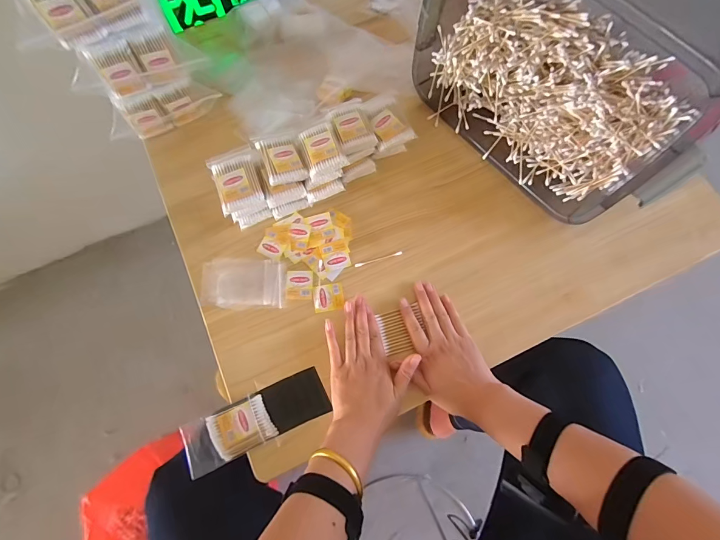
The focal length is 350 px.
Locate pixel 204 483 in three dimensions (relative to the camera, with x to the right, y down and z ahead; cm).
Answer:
(-20.6, 28.2, 46.7)

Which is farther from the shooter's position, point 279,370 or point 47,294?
point 47,294

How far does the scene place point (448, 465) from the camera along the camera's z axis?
871 millimetres

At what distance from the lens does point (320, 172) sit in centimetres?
49.5

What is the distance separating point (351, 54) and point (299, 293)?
42.8cm

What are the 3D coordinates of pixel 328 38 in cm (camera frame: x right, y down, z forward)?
(-5.4, -40.2, 61.3)

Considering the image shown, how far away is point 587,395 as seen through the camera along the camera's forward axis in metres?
0.474

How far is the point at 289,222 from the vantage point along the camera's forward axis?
54.7 cm

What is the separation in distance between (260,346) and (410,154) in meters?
0.371

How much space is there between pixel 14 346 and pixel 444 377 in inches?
42.41

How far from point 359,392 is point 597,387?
12.60 inches

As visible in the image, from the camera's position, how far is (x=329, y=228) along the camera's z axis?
0.536 meters

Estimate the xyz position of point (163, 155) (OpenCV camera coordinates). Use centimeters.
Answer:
(-32.2, -18.8, 57.8)

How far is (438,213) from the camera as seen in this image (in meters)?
0.545

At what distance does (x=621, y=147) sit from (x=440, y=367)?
38.4cm

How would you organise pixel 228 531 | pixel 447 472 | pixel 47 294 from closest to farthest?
pixel 228 531, pixel 447 472, pixel 47 294

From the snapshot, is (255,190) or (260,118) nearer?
(255,190)

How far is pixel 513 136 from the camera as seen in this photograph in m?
0.551

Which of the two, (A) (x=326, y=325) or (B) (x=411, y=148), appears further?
(B) (x=411, y=148)

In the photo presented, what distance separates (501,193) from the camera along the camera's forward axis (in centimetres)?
53.5

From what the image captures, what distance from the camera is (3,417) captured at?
2.810 ft

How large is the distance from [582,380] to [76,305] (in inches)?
48.63

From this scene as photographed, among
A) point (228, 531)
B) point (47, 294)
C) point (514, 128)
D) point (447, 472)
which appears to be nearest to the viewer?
point (228, 531)
